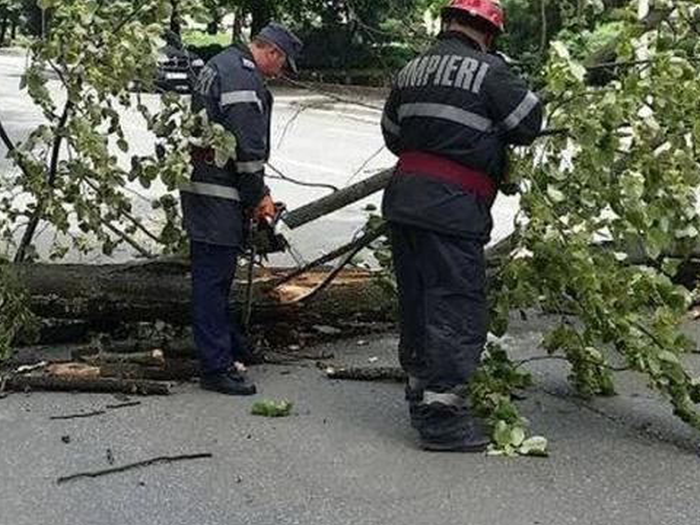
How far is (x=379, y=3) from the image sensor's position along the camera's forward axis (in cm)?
765

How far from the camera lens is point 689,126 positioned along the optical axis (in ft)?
14.9

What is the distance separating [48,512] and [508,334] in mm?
3248

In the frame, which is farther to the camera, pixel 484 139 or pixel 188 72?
pixel 188 72

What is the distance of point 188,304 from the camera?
597 cm

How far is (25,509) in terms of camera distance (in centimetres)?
415

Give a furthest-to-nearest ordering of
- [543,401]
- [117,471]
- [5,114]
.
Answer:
[5,114], [543,401], [117,471]

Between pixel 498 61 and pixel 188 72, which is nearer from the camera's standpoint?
pixel 498 61

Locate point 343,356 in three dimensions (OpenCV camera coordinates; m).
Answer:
(-0.03, 0.50, 6.28)

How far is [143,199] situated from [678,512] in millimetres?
3774

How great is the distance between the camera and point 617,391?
5.62 metres

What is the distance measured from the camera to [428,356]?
4.77 meters

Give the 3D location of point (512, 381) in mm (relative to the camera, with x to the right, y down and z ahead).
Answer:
(726, 531, 5299)

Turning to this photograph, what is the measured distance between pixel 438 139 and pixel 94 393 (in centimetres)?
205

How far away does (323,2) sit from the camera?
105 feet

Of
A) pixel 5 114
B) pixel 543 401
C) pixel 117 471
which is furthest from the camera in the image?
pixel 5 114

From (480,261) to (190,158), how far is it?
1481 millimetres

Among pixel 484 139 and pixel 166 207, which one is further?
pixel 166 207

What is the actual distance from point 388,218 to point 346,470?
1.05 meters

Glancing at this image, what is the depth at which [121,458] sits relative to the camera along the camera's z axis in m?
4.66

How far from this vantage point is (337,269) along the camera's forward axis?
20.3 ft

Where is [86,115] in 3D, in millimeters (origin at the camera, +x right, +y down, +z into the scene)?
(-1277, -711, 5775)

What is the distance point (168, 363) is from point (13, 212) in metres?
1.18
